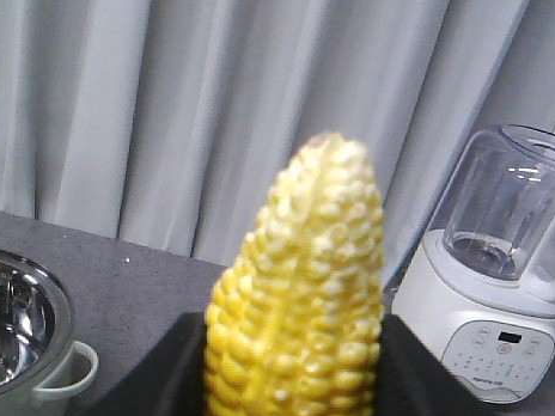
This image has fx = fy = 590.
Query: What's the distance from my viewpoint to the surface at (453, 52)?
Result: Around 843 millimeters
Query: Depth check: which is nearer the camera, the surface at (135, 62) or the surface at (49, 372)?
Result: The surface at (49, 372)
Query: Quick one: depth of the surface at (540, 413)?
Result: Around 846 millimeters
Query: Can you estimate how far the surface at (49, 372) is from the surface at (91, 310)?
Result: Around 268 millimeters
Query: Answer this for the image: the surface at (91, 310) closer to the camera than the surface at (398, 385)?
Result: No
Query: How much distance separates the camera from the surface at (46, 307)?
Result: Around 630 millimeters
